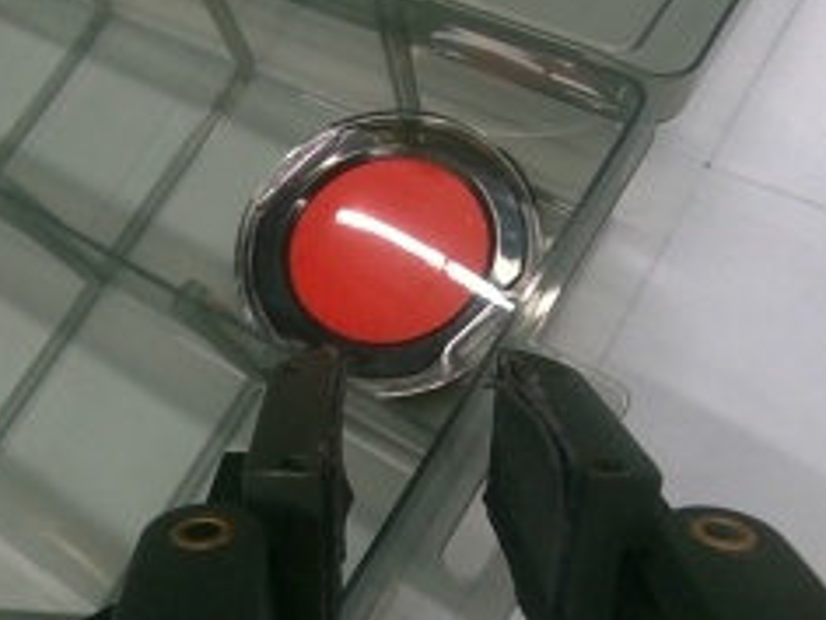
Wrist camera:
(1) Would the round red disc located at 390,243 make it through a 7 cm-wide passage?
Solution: yes
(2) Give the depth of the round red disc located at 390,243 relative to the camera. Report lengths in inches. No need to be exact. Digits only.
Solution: 6
